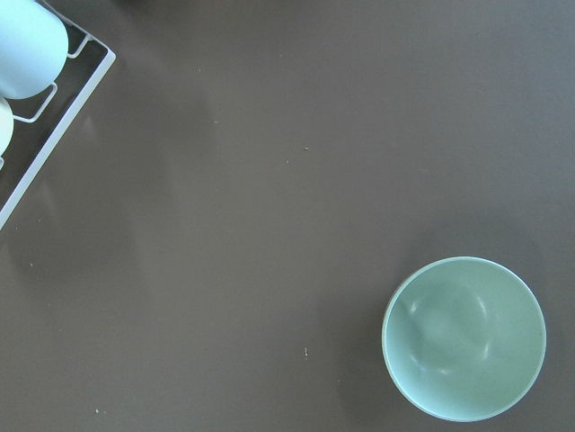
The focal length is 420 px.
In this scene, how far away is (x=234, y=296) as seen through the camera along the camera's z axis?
1.297 feet

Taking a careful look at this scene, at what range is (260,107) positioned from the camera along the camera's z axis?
1.309ft

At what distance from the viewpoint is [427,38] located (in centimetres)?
39.8

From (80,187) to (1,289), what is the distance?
12.4cm

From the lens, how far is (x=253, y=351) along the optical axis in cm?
39.4

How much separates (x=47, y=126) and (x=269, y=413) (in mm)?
346

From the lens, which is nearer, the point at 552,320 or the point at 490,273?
the point at 490,273

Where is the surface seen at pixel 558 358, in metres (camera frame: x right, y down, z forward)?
(0.260, 0.135, 0.398)

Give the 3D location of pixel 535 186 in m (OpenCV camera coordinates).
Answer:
(0.235, -0.029, 0.395)

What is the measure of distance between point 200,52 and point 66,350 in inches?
12.28

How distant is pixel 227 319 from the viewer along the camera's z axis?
0.40 metres

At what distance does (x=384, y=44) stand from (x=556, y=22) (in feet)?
0.55

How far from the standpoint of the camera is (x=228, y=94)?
40.0 centimetres

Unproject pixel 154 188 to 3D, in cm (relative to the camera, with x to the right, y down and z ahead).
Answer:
(-12.8, -2.8, 39.9)

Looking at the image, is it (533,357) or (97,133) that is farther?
(97,133)

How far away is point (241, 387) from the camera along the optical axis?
39.4cm

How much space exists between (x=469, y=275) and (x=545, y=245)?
9.0 cm

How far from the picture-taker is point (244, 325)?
15.54 inches

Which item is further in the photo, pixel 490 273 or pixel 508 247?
pixel 508 247

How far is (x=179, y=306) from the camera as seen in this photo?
396mm

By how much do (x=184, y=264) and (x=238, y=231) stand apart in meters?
0.06
